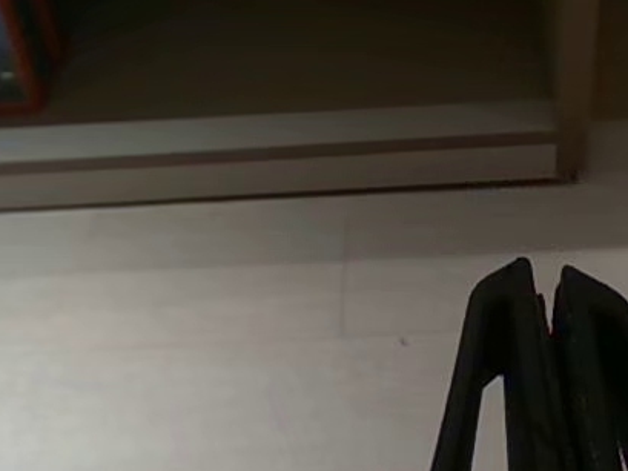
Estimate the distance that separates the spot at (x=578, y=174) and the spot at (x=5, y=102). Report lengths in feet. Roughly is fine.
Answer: 2 ft
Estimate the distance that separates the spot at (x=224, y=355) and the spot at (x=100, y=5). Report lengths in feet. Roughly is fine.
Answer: 2 ft
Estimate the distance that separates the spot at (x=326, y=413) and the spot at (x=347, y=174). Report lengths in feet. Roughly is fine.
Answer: 1 ft
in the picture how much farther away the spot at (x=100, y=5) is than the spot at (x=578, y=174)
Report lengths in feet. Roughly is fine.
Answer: 1 ft
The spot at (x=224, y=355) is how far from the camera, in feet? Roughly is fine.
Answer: 3 ft
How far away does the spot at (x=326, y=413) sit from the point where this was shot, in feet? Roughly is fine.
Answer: 3 ft
